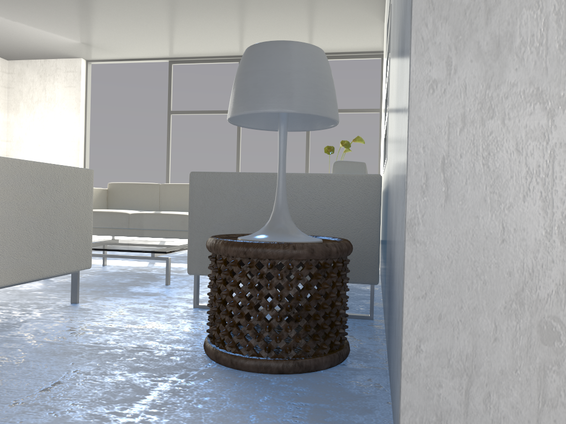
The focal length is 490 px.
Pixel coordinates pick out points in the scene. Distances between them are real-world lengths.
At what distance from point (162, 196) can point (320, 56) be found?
12.1 feet

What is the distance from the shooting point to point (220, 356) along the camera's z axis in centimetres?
137

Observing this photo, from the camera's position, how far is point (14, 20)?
221 inches

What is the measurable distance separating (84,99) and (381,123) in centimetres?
423

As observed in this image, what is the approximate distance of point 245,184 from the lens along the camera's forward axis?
2.03m

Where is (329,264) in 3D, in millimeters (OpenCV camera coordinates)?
(129, 146, 1366)

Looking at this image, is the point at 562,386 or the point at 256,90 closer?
the point at 562,386

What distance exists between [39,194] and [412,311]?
1.50 m

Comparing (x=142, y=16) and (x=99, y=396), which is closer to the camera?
(x=99, y=396)

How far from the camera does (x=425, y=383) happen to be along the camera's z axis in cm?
84

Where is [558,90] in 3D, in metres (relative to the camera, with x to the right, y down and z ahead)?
(0.45, -0.20, 0.80)

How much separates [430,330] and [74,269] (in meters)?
1.64

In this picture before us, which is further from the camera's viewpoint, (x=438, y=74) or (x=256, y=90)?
(x=256, y=90)

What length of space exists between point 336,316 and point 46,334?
99 centimetres

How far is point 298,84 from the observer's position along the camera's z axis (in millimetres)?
1367

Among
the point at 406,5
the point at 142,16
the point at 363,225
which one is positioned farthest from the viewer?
the point at 142,16

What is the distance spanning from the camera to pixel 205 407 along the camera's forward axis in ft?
3.57

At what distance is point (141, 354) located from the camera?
1455 millimetres

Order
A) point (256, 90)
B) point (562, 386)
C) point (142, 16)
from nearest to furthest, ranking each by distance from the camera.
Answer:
point (562, 386) → point (256, 90) → point (142, 16)

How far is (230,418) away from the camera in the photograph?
1037 mm

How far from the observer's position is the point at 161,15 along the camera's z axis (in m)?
5.32

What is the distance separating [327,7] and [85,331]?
430cm

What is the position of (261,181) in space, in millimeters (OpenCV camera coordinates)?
(-90, -124, 2017)
